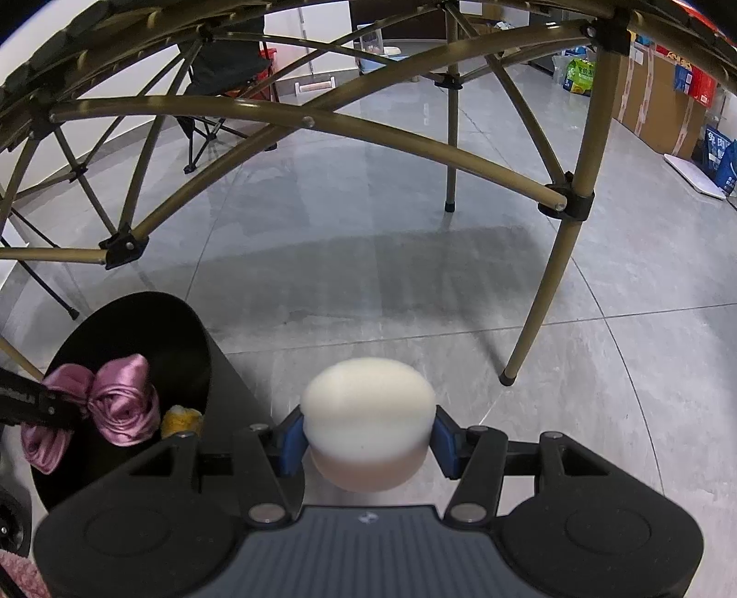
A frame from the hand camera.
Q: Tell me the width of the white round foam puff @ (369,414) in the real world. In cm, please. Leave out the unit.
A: 4.8
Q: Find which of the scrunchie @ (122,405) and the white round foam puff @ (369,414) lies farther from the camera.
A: scrunchie
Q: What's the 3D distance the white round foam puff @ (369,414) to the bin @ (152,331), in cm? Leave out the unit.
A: 27.8
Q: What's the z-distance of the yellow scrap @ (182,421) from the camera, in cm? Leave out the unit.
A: 35.4
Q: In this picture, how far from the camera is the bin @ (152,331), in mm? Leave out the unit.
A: 291
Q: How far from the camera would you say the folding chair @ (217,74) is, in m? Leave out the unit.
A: 0.930
